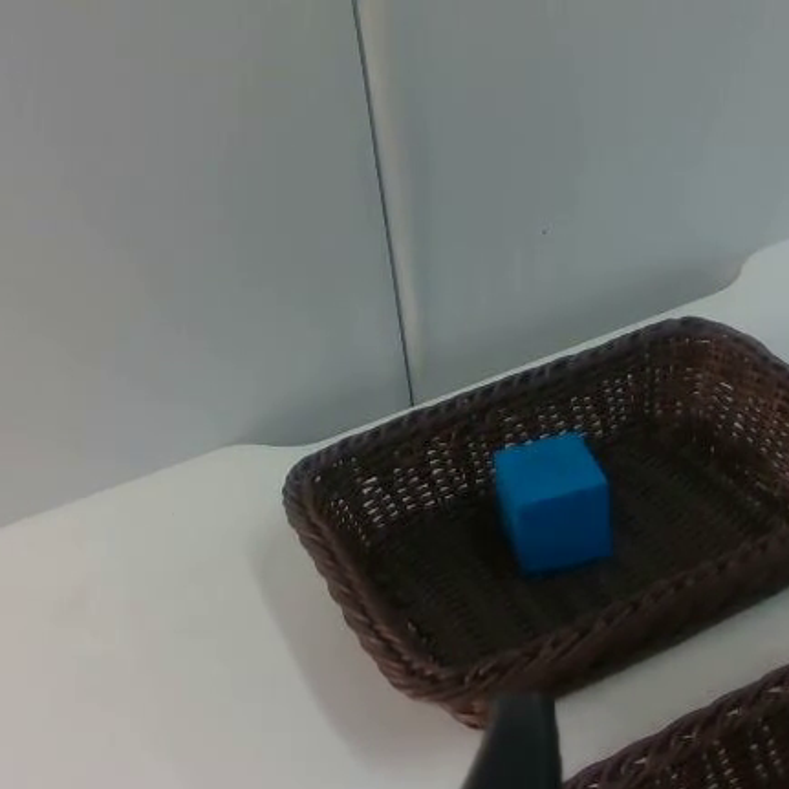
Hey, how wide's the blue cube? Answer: It's about 2.3 in across.
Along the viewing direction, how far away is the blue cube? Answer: 22.5 in, roughly.
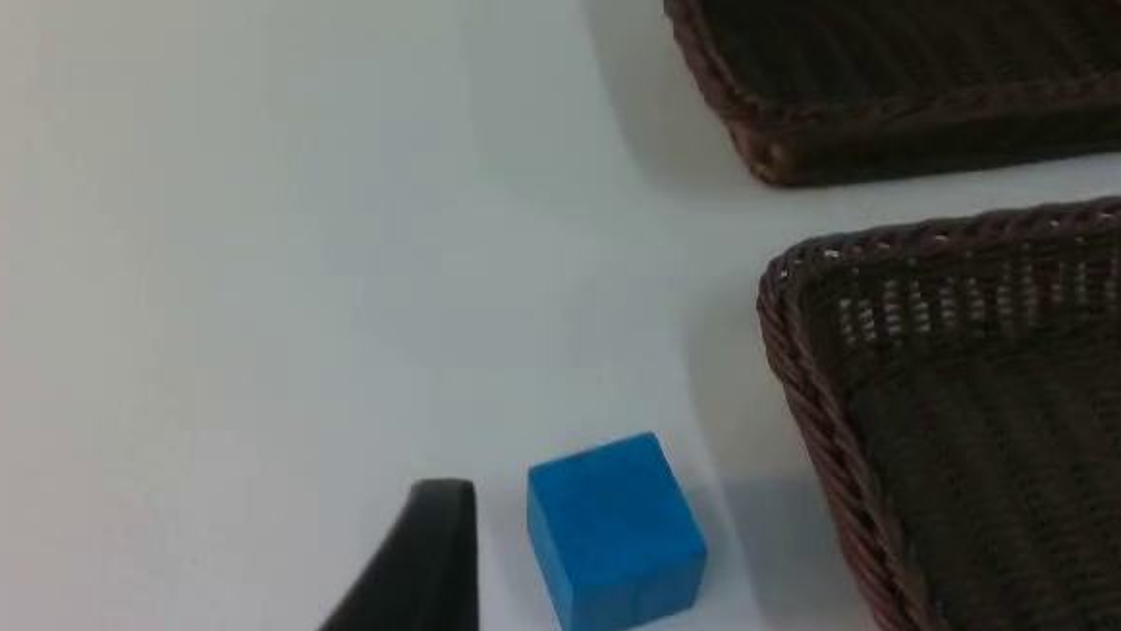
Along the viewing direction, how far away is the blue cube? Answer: 15.9 in, roughly.
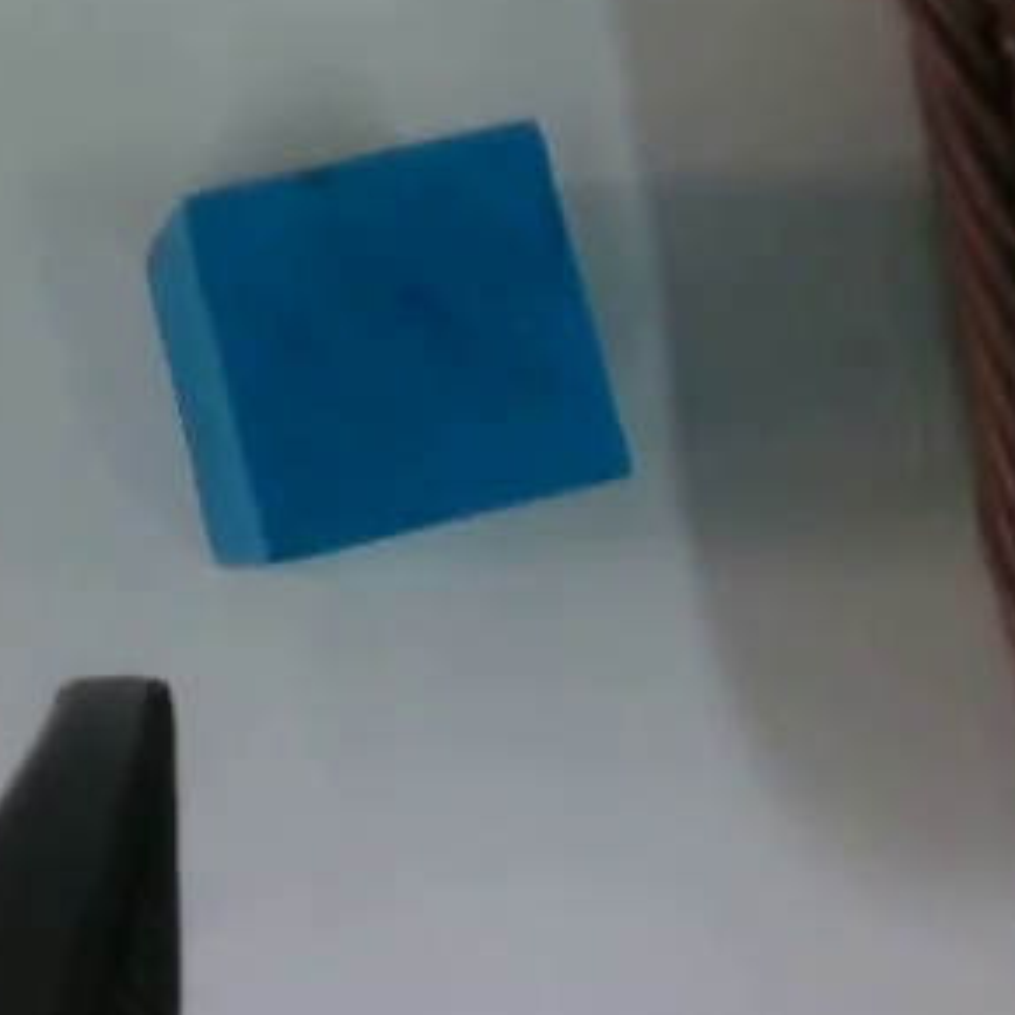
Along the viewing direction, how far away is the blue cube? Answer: 10.7 in, roughly.
